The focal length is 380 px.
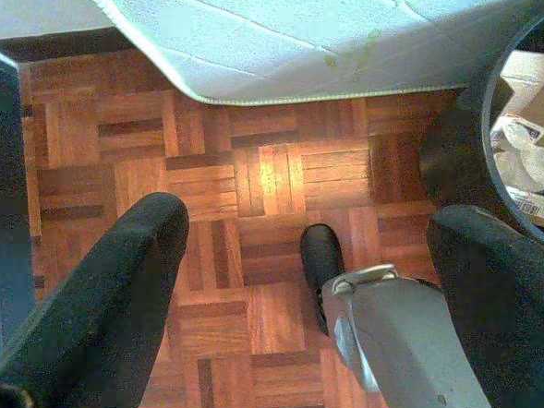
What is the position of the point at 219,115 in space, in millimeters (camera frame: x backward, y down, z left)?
(-655, -156, 93)

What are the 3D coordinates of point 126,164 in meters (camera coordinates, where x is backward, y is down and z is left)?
(-0.668, -0.070, 0.261)

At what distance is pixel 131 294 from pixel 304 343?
0.626 metres

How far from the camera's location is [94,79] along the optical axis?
67.1 centimetres

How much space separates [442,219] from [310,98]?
0.569m

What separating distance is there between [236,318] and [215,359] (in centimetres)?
8.1

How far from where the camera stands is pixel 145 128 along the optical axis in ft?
2.181

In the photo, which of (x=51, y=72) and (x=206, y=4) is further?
(x=51, y=72)

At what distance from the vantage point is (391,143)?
639mm

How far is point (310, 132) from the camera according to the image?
0.647 metres

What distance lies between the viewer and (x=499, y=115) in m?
0.419

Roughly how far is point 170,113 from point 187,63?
22.6 centimetres

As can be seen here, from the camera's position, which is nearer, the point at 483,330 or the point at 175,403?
the point at 483,330

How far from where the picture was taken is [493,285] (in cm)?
7.5

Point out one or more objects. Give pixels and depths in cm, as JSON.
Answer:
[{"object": "wooden parquet floor", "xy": [260, 171], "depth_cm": 65.3}]

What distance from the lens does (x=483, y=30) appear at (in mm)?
418

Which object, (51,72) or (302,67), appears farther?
(51,72)

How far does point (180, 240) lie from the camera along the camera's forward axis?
0.097m
